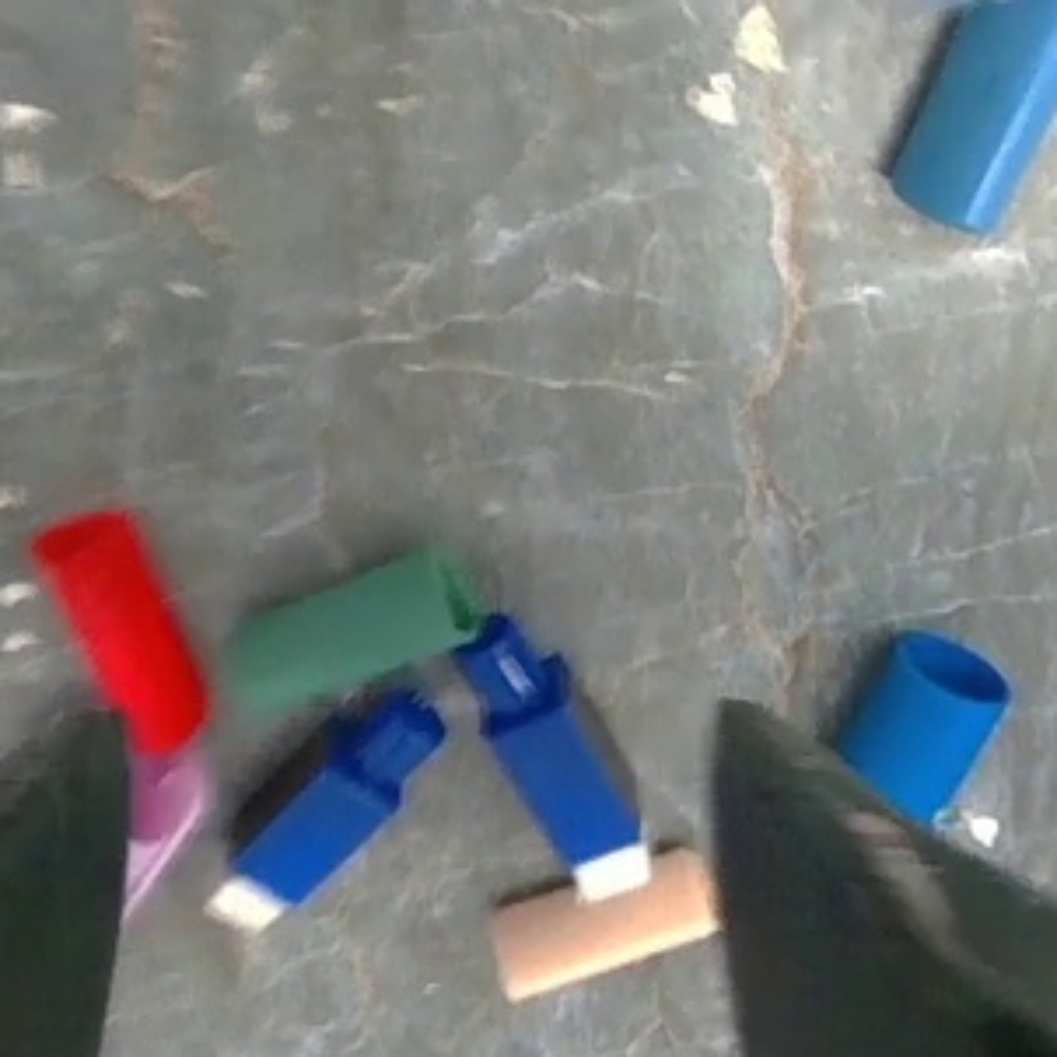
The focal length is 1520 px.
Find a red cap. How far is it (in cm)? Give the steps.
Pixel: (89, 554)
Edge pixels: (73, 519), (184, 741)
Apparent size = sqrt((184 - 73)^2 + (741 - 519)^2) = 248 px
Physical size ≈ 3.2 cm
Distance from the camera = focal length * physical size / apparent size = 1520 * 3.2 / 248 = 19.6 cm
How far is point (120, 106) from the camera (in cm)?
16.2
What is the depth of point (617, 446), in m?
0.179
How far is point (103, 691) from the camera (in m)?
0.200
